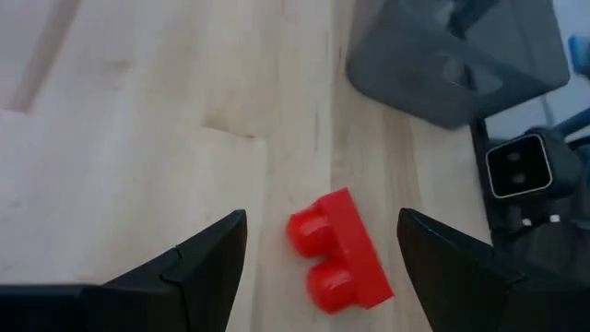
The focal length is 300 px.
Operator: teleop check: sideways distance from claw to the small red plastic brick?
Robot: Right by 5 millimeters.
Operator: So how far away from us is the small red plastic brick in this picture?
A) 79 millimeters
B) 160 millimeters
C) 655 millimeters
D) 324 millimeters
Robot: B)
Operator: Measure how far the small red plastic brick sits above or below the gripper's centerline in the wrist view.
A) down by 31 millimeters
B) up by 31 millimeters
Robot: A)
